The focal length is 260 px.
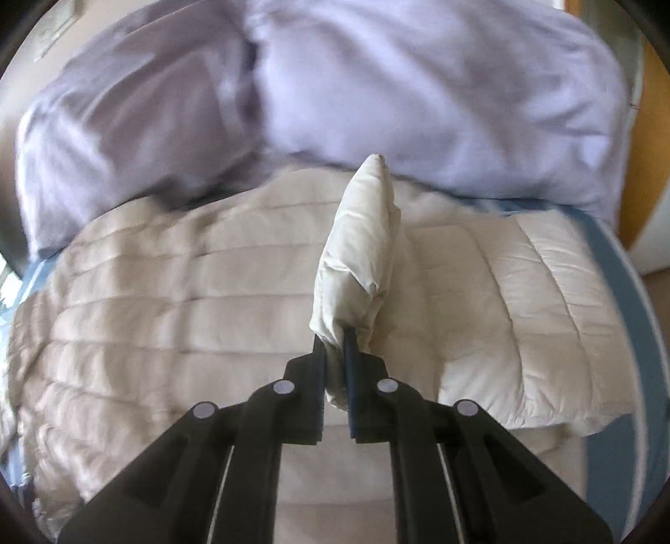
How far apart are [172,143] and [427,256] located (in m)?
0.289

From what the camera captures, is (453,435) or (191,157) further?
(191,157)

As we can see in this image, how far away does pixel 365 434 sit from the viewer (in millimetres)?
64

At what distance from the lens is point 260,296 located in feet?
0.590

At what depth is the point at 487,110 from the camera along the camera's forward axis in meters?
0.188

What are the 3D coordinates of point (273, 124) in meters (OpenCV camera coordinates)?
(-0.067, -0.161, 0.243)

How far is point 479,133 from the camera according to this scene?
0.195 metres

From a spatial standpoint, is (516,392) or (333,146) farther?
(333,146)

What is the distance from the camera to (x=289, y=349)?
155 mm

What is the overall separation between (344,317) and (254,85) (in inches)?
10.61

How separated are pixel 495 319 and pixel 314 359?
12.0cm

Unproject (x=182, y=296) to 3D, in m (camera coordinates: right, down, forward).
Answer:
(-0.121, 0.019, 0.179)

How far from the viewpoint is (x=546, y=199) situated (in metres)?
0.251

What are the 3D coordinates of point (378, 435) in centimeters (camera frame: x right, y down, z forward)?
(1.3, 4.8, 6.4)

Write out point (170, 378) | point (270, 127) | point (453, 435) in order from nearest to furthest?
point (453, 435) → point (170, 378) → point (270, 127)

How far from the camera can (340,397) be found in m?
0.107

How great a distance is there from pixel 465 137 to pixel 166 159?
0.319 metres

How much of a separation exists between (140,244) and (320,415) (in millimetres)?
246

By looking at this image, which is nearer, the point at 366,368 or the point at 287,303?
the point at 366,368

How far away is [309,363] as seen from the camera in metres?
0.091

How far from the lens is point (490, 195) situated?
0.253 meters

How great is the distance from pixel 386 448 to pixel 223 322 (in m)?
0.132

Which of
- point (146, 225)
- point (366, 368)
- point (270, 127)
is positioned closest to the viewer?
point (366, 368)
